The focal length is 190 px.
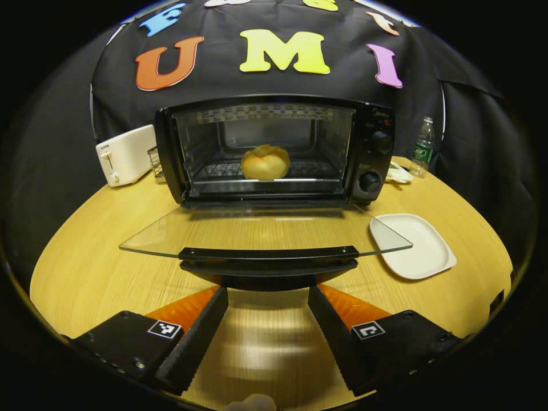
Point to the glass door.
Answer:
(263, 231)

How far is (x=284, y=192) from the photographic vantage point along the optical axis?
10.24 inches

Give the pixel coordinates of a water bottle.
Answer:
[423,147]

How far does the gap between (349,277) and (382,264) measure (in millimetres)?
51

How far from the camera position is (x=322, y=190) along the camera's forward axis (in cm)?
26.2

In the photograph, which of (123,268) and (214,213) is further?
(214,213)

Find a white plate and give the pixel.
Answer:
[412, 245]

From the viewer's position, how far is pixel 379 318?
0.239 feet

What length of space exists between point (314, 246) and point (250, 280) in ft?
0.419

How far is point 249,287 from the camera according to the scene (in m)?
0.118

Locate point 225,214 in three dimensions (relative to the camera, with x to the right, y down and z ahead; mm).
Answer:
(-75, 16, 275)

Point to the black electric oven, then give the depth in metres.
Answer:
(274, 148), 0.243 metres

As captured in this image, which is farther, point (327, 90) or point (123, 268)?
point (327, 90)

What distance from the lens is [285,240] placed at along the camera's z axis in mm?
228

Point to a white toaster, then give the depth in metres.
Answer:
(125,155), 0.317 metres

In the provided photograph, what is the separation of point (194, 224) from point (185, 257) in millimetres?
162

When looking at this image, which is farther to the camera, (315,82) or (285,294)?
(315,82)

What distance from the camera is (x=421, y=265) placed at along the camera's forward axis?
0.169 metres

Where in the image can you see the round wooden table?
(97, 262)

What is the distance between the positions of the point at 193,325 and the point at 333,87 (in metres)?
0.729

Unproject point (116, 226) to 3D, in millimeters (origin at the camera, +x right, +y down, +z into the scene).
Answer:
(-293, 43, 242)

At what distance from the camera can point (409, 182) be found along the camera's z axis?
36.6 cm

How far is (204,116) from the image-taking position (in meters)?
0.241
